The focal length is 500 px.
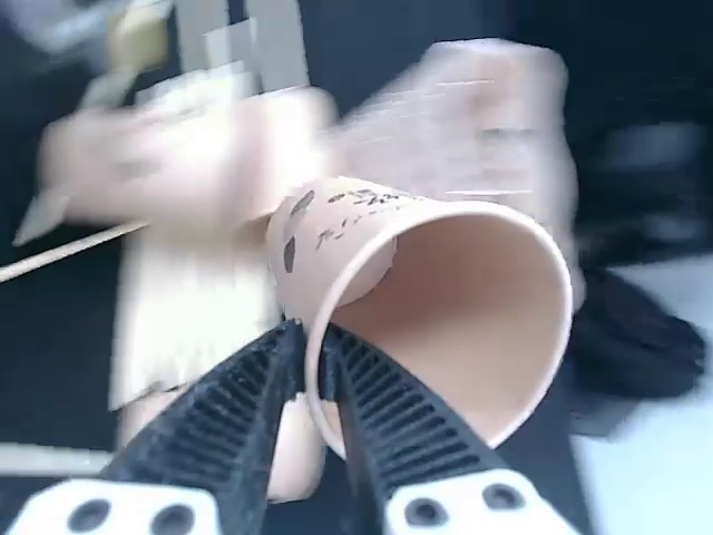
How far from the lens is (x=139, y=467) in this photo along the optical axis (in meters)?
0.08

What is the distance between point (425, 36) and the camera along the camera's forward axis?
40.5cm

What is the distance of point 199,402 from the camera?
99 mm

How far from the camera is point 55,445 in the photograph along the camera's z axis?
26.7 centimetres

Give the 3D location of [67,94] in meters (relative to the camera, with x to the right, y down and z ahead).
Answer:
(-0.169, -0.098, 0.283)

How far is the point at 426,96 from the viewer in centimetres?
30.8

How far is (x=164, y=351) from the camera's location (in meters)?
0.30

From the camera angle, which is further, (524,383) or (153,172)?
(153,172)

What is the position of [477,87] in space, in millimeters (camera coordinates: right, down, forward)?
(66, -109, 304)

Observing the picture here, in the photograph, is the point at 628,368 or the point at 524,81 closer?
the point at 524,81

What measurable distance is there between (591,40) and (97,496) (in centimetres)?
73.2

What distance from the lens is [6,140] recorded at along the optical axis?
26.8 centimetres

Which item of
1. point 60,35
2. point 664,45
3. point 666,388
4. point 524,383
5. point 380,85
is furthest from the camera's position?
point 666,388

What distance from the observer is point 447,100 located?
1.010 feet

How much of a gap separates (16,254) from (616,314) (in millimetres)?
1318

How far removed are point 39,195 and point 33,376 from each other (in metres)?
0.10

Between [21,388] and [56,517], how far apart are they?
235mm
